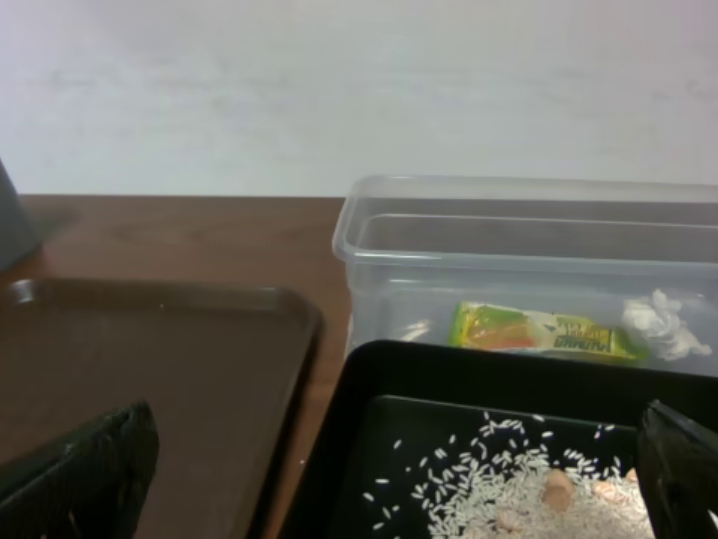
Which is the closer of the two, the point at (403, 277) or the point at (380, 47)? Answer: the point at (403, 277)
Which is the closer of the two, the point at (328, 268) or the point at (183, 75)? Answer: the point at (328, 268)
Which is the closer of the two, the point at (452, 487) or the point at (690, 201)? Answer: the point at (452, 487)
